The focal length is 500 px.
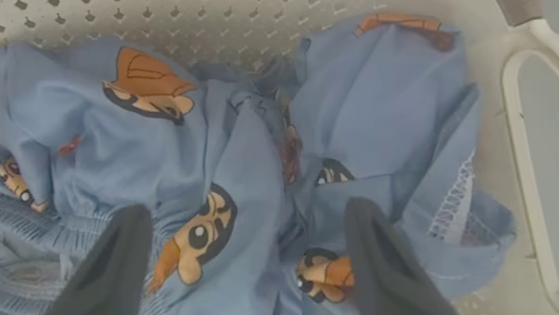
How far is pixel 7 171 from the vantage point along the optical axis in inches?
9.13

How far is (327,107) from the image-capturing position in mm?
204

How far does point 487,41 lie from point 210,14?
12.5cm

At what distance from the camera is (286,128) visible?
8.21 inches

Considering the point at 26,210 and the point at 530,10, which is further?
the point at 26,210

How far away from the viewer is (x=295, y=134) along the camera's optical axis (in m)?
0.206

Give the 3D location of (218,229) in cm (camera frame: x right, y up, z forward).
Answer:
(-2.2, -2.6, 17.8)

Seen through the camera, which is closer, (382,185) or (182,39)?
(382,185)

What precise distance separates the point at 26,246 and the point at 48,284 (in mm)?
20

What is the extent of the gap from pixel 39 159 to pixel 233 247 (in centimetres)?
10.0

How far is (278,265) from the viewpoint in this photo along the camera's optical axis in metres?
0.183

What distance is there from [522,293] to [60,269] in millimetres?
192

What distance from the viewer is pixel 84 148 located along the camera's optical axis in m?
0.201

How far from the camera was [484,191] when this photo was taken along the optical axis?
19.9 cm

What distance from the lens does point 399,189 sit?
189 mm

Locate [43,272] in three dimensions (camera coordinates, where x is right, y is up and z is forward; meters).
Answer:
(-0.109, -0.053, 0.224)

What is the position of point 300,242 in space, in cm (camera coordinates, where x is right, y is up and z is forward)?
(0.7, -3.2, 18.7)

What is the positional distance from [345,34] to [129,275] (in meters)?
0.159

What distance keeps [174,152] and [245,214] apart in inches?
1.50

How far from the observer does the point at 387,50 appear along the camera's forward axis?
0.680 ft
